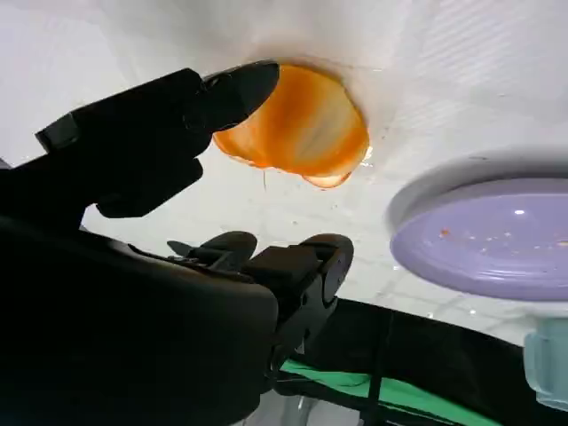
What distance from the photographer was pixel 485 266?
33.6cm

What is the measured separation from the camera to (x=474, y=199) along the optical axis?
22.1 cm

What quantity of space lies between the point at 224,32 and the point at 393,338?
0.82m

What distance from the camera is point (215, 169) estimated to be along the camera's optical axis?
330mm

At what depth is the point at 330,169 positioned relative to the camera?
0.21 meters

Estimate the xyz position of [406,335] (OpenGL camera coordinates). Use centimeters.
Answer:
(29.9, -29.1, -84.9)

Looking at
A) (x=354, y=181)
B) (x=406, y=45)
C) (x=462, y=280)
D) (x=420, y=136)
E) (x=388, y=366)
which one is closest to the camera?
(x=406, y=45)

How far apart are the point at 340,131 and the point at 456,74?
0.07 m

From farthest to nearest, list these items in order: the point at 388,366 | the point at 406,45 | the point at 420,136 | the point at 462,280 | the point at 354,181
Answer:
the point at 388,366
the point at 462,280
the point at 354,181
the point at 420,136
the point at 406,45

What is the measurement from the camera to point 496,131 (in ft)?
0.66

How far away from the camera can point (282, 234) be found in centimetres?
41.8

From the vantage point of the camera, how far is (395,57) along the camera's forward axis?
0.18 metres

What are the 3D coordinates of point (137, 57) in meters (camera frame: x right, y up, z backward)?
(-0.097, 0.106, -0.228)

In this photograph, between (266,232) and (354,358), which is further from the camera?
(354,358)

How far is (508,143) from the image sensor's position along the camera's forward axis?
0.21 metres

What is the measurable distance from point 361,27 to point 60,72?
0.23 m

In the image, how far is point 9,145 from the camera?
0.41 m

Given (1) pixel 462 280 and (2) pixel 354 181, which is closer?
(2) pixel 354 181

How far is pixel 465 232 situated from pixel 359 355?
0.62 meters

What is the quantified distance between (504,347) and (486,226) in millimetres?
761

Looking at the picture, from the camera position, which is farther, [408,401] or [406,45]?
[408,401]

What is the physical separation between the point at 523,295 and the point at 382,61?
0.934 ft

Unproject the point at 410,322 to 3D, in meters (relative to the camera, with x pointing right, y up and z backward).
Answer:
(0.314, -0.264, -0.862)
